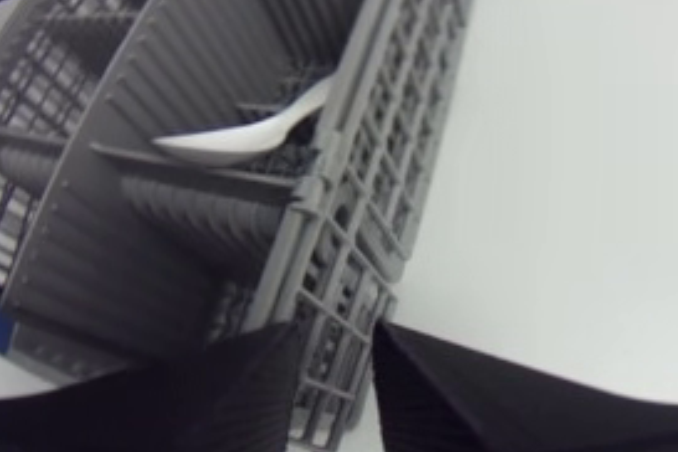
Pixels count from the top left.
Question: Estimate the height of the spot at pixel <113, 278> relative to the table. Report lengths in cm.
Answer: 6.2

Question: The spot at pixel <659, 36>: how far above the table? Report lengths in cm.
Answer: 0.0

